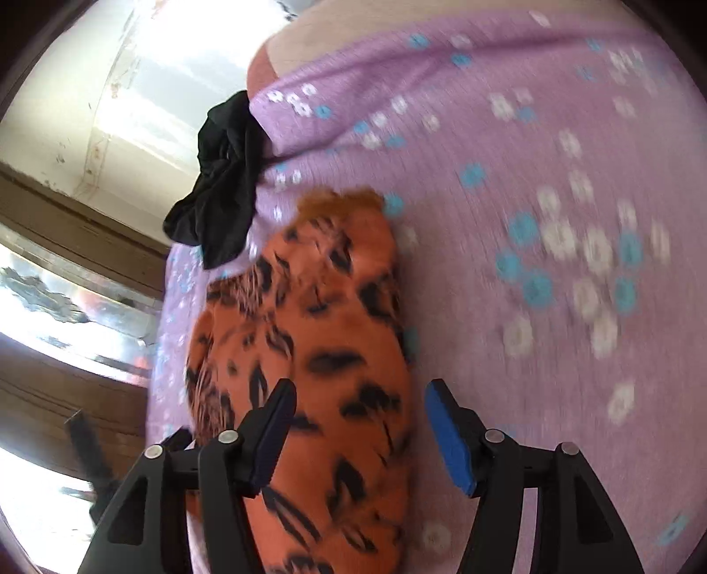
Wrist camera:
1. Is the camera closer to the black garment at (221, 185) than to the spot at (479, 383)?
Nope
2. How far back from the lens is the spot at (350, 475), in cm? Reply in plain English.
The distance from the camera to the spot at (350, 475) is 11.8 centimetres.
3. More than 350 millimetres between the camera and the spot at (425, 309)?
Nope
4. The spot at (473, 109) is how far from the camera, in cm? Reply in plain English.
The spot at (473, 109) appears at a camera distance of 19.7 centimetres.
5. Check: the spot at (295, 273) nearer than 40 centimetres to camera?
Yep
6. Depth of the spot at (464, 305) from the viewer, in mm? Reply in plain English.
The range from the camera to the spot at (464, 305) is 155 millimetres.
